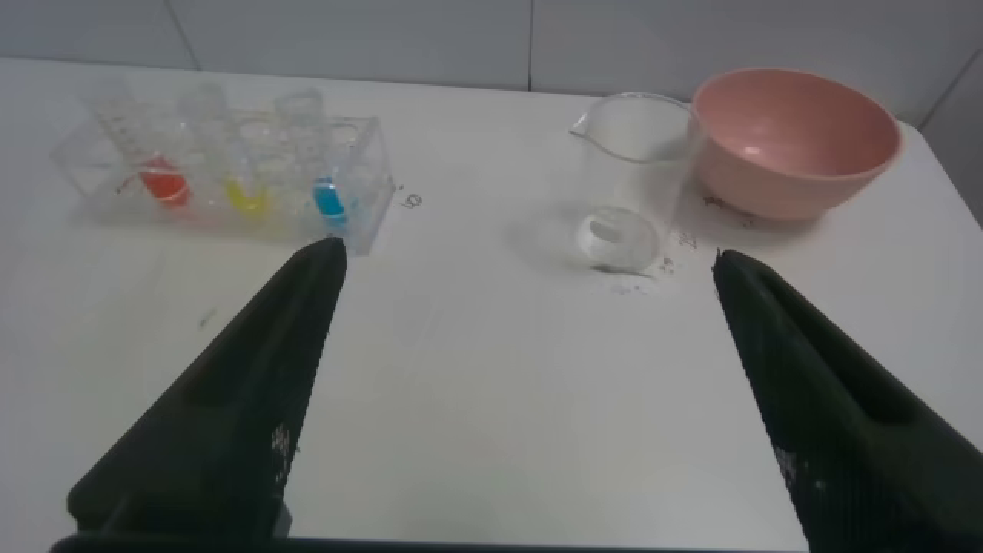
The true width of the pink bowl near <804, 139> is 14 cm.
